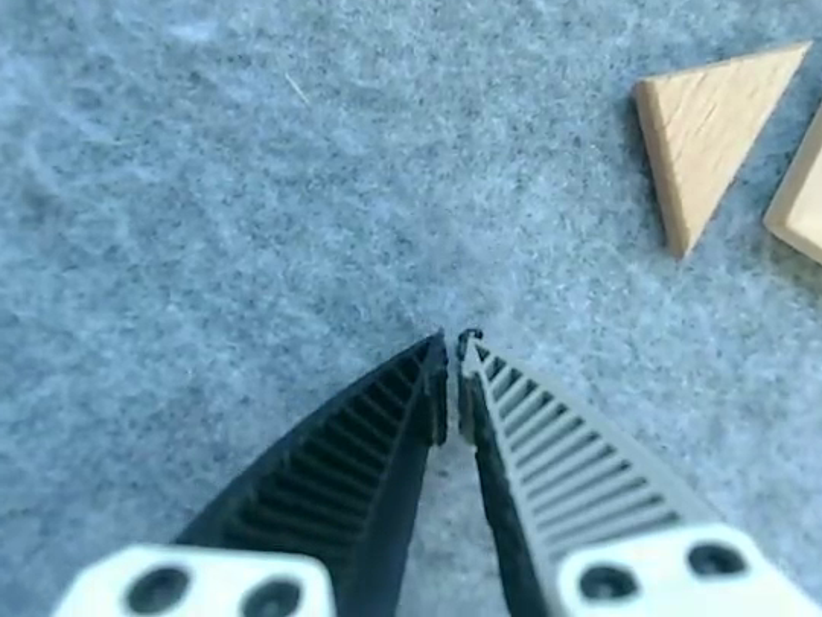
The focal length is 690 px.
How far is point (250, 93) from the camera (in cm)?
12.3
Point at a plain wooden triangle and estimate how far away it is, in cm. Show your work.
Location: (705, 115)
Edges: (637, 87), (747, 152)
Apparent size = √((747 - 637)² + (152 - 87)²) = 128 px
Actual size ≈ 2.4 cm
Distance from the camera = focal length × actual size / apparent size = 690 × 2.4 / 128 = 12.9 cm
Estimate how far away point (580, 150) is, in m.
0.133
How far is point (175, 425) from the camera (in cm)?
12.1
